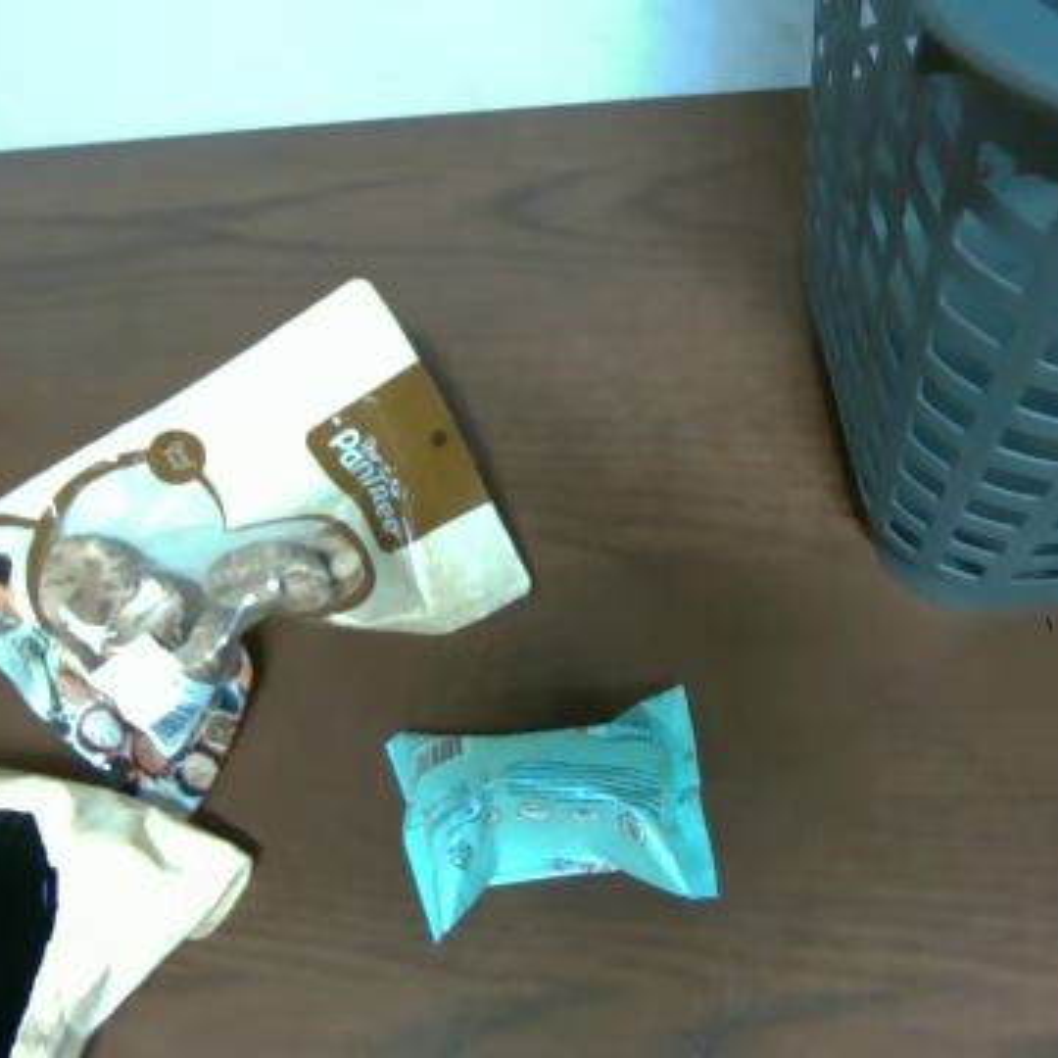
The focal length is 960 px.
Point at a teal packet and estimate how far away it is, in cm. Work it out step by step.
Location: (548, 803)
Opposite edges: (406, 840), (696, 792)
Apparent size = √((696 - 406)² + (840 - 792)²) = 294 px
Physical size ≈ 11.1 cm
Distance from the camera = focal length · physical size / apparent size = 960 · 11.1 / 294 = 36.2 cm
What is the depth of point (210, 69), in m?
0.622
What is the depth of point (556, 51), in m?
0.599
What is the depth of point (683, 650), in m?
0.418
